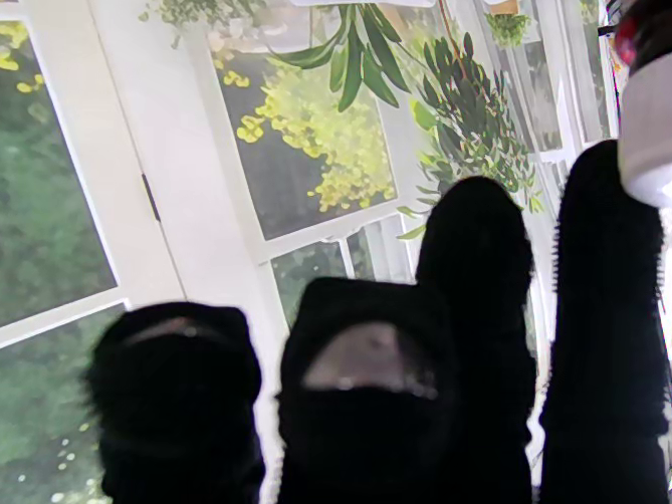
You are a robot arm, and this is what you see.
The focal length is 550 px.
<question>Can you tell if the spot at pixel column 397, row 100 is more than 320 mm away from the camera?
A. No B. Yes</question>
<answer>B</answer>
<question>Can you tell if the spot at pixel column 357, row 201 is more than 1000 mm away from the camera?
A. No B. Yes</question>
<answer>A</answer>
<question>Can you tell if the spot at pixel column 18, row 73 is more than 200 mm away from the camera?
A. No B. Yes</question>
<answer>B</answer>
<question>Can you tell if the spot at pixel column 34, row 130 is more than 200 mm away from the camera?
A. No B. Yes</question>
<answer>B</answer>
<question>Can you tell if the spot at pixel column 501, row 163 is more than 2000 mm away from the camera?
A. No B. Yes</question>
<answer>A</answer>
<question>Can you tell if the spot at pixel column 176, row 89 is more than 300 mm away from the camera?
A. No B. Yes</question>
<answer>B</answer>
